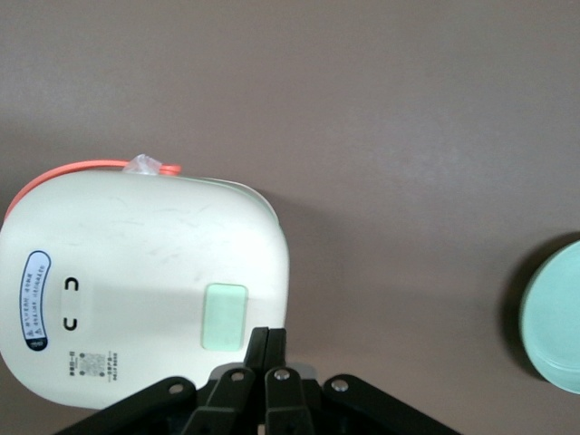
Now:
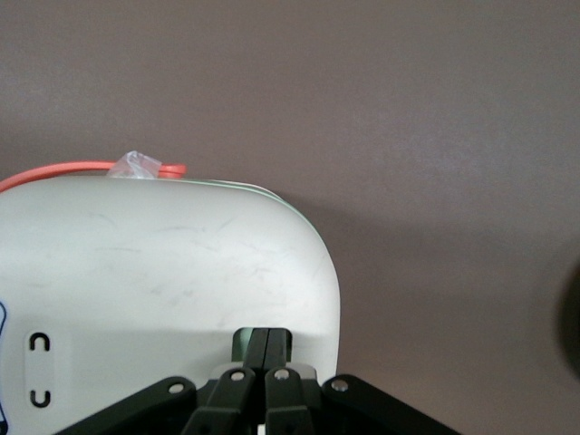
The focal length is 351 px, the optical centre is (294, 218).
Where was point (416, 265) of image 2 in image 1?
[377, 258]
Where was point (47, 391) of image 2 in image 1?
[75, 319]
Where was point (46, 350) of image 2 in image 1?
[76, 290]
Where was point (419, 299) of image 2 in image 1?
[378, 287]
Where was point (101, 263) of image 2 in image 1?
[116, 232]
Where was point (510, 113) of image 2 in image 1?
[462, 132]
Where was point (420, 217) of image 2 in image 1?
[382, 218]
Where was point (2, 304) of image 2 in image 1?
[48, 256]
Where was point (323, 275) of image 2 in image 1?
[273, 250]
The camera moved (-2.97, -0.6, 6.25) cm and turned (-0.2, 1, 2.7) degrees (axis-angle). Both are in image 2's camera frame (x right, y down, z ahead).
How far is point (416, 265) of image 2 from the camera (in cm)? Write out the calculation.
Match in image 1: (377, 258)
Lens distortion: small
Without the rotation = (377, 258) rotated by (0.2, -1, -2.7) degrees = (372, 253)
Parallax in x = 372 − 416 = -44 px
Pixels from centre = 372 − 294 = 78 px
Depth = (focal length × move right − pixels from centre × move ahead) / parallax = (351 × (-2.97) − 78 × 6.25) / (-44) = (-1042.47 − 487.5) / (-44) = -1529.97 / (-44) = 34.8 cm
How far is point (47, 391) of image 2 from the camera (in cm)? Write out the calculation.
Match in image 1: (75, 319)
Lens distortion: small
Without the rotation = (75, 319) rotated by (0.2, -1, -2.7) degrees = (72, 329)
Parallax in y = 329 − 391 = -62 px
Pixels from centre = 329 − 218 = 111 px
Depth = (focal length × move down − pixels from centre × move ahead) / parallax = (351 × (-0.6) − 111 × 6.25) / (-62) = (-210.6 − 693.75) / (-62) = -904.35 / (-62) = 14.6 cm
